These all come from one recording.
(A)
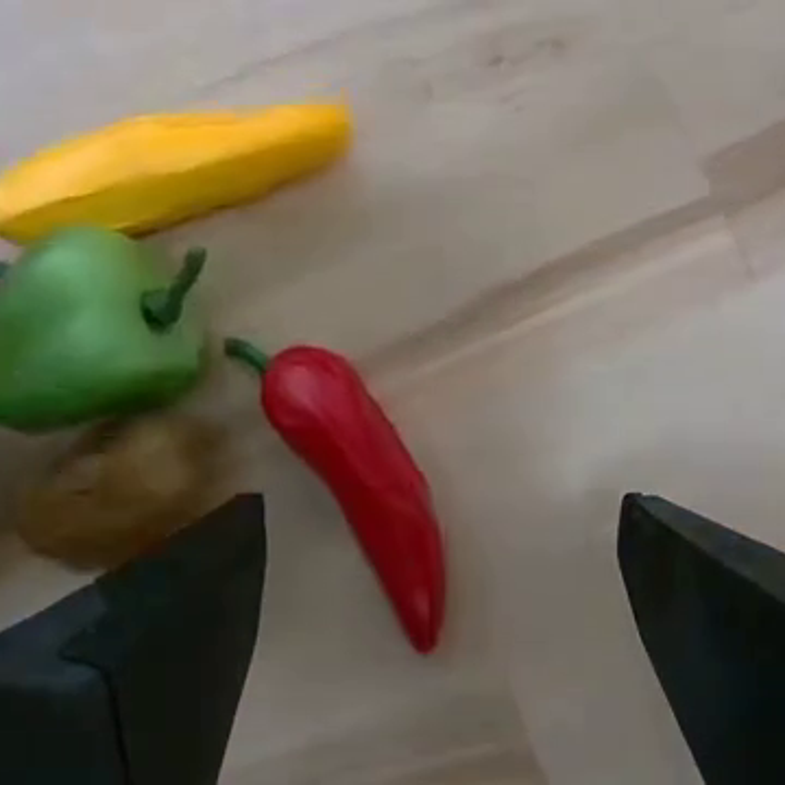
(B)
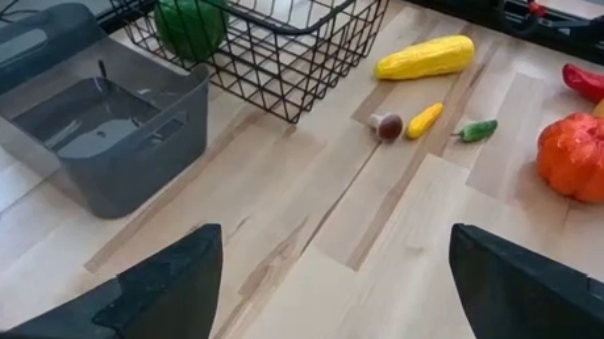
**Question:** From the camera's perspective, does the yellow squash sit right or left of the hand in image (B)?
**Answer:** right

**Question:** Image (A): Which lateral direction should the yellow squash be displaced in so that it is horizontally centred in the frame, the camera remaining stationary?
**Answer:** right

